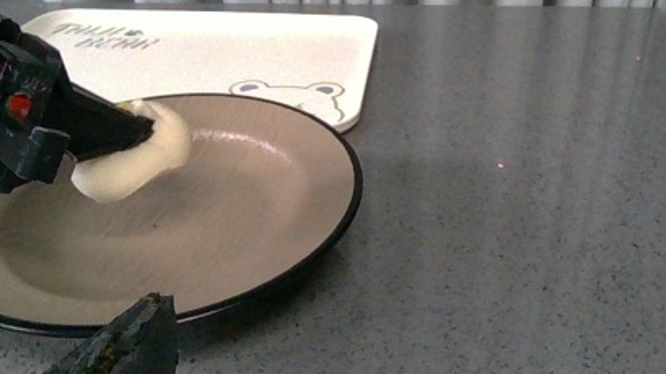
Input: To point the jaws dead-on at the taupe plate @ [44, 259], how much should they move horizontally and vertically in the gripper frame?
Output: Move 7.0 inches to the left and 5.4 inches down.
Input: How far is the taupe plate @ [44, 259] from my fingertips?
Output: Estimated at 11.5 inches.
